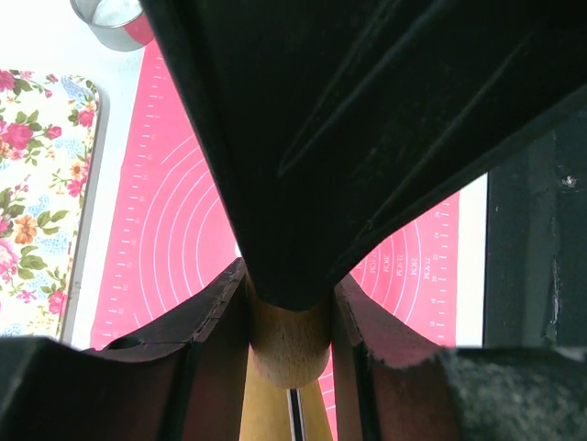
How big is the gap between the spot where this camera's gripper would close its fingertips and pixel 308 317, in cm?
3.5

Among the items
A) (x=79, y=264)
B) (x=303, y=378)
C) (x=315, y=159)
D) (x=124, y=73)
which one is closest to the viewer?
(x=315, y=159)

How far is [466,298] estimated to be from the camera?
335mm

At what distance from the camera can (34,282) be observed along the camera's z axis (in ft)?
1.07

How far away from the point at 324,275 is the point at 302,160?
29mm

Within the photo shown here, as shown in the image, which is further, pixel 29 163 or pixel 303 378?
pixel 29 163

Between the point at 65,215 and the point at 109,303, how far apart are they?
0.276 ft

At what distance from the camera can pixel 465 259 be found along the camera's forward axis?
0.34 meters

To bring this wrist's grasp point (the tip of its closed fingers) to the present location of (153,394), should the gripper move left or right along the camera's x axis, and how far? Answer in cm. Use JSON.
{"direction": "left", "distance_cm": 1.8}

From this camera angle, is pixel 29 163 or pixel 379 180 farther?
pixel 29 163

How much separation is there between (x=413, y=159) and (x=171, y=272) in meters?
0.30

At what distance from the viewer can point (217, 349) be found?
0.08 metres

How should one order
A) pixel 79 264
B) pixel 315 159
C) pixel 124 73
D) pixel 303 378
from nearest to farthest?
1. pixel 315 159
2. pixel 303 378
3. pixel 79 264
4. pixel 124 73

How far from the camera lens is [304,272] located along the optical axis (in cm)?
8.2

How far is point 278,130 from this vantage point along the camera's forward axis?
0.198 feet

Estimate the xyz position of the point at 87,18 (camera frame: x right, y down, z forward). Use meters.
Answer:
(-0.189, -0.185, 0.369)

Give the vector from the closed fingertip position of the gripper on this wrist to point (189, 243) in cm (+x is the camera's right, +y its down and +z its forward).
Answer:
(-8.7, 0.0, 19.0)

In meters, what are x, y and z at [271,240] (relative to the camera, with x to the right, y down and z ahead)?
(-0.004, 0.004, 0.076)

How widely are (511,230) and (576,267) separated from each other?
6.6 cm

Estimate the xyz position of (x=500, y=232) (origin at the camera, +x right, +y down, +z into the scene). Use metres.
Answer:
(0.185, 0.011, 0.347)

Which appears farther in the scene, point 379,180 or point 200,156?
point 200,156

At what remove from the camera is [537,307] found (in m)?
0.34

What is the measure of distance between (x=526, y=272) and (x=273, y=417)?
0.968 ft

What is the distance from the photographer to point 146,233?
1.115 ft

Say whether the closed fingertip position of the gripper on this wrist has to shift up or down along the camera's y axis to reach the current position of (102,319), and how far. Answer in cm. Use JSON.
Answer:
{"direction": "down", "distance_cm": 6.2}

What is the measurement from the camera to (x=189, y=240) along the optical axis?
33.9 centimetres

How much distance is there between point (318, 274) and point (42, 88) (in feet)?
1.25
